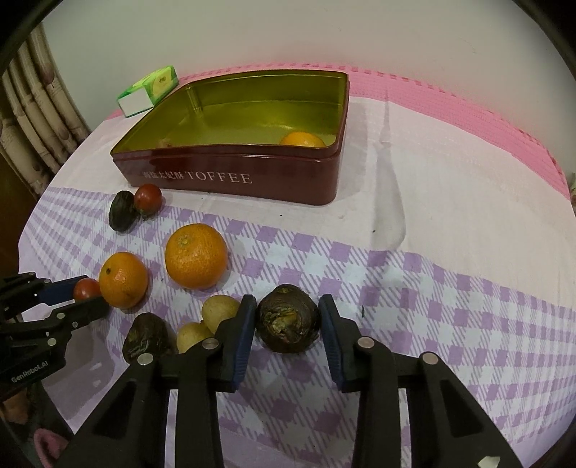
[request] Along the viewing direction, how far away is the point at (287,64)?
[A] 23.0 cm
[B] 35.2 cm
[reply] [B]
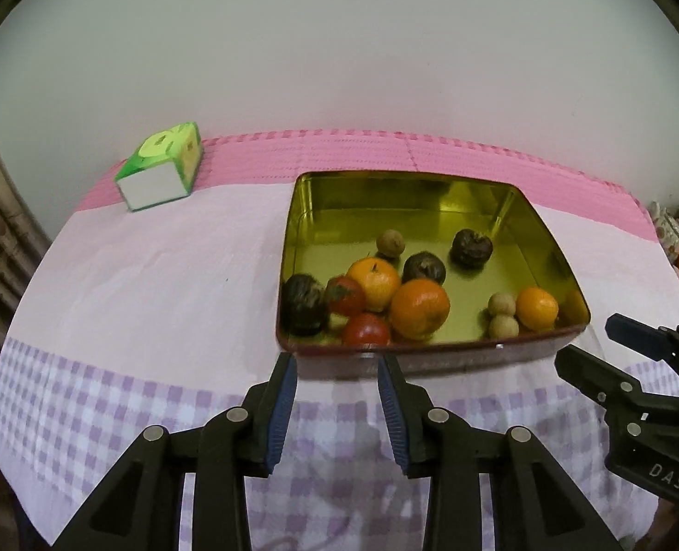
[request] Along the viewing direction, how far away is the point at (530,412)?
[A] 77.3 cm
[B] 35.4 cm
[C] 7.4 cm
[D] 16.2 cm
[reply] [D]
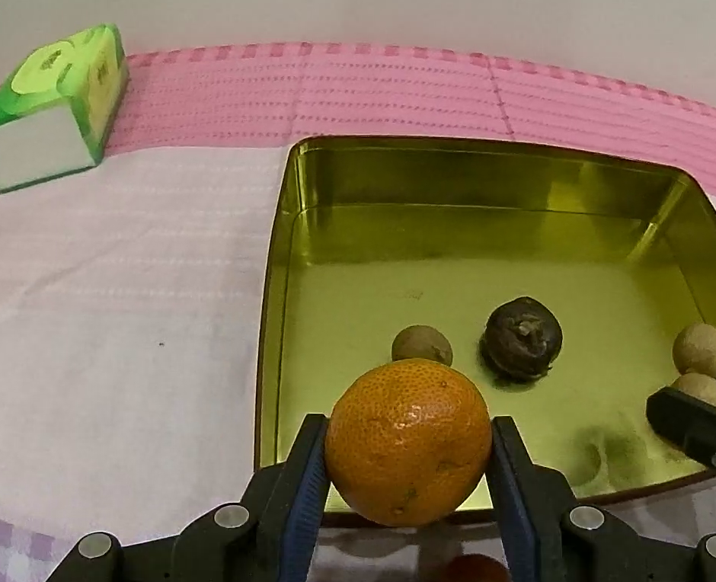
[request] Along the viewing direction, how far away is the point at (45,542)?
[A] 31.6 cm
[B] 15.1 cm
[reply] [B]
